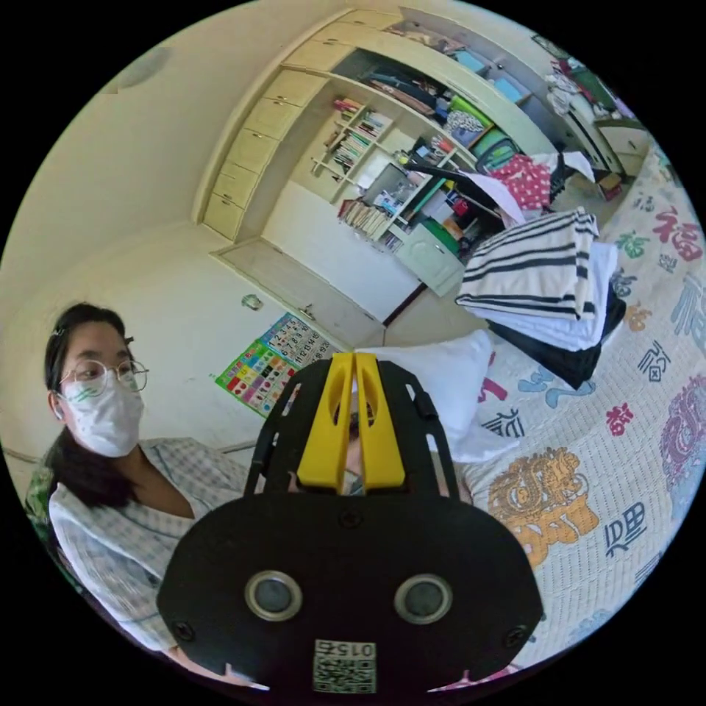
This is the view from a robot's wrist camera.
distance camera to the spot at (437, 228)	1.62 m.
distance from camera to the spot at (233, 336)	1.34 m.
the spot at (496, 508) z-depth	0.22 m.
